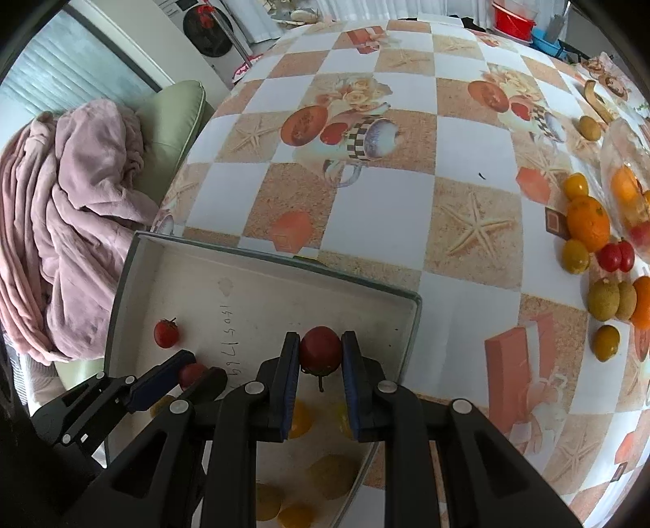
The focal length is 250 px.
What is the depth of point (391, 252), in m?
0.139
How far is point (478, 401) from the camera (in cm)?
10.3
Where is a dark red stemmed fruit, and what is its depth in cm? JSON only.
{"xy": [321, 352], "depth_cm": 11.0}
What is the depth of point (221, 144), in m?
0.208
